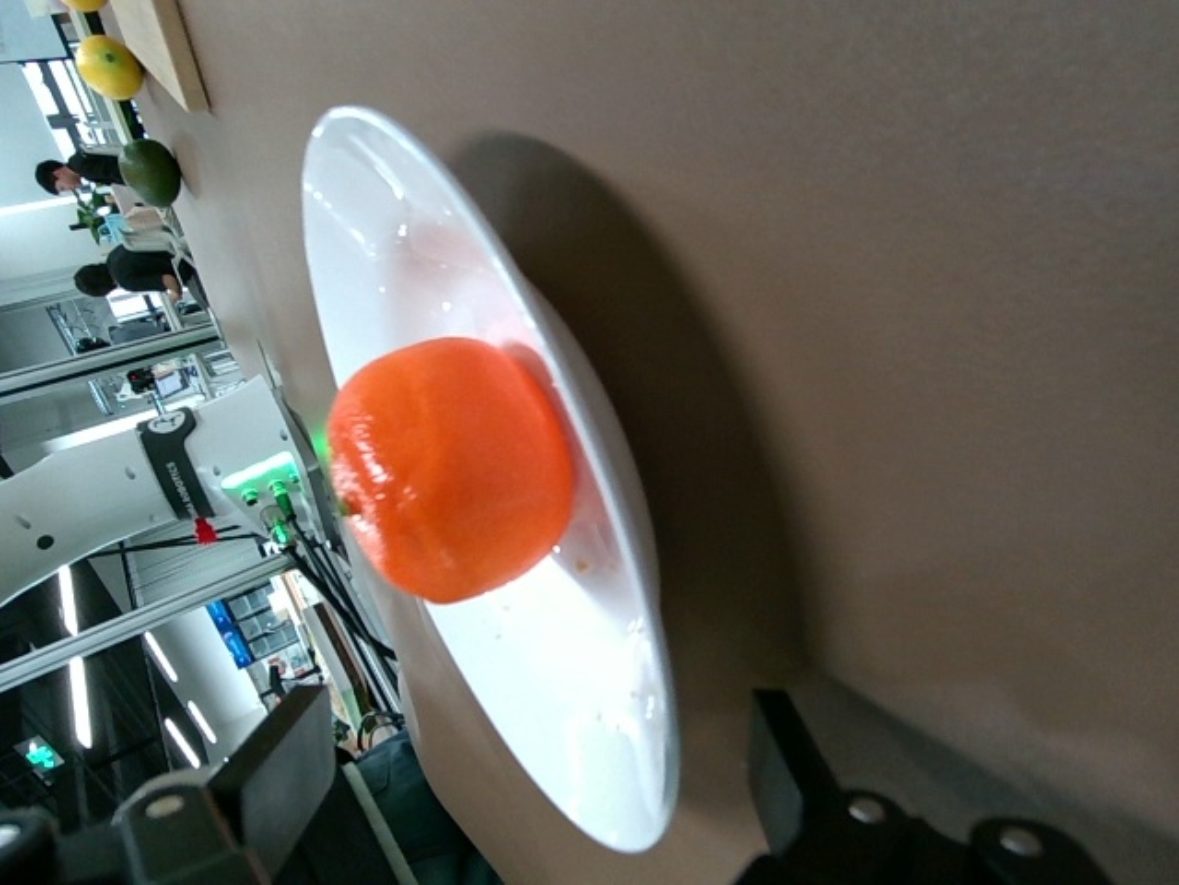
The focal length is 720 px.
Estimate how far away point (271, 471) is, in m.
0.77
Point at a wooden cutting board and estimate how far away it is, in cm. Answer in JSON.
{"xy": [153, 28], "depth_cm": 51.6}
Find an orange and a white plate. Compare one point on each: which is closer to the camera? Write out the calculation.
Orange: at (452, 465), depth ≈ 17.3 cm
White plate: at (559, 649), depth ≈ 24.1 cm
Comparison: 17.3 < 24.1
Closer: orange
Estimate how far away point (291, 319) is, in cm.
55.0
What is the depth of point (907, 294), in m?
0.10
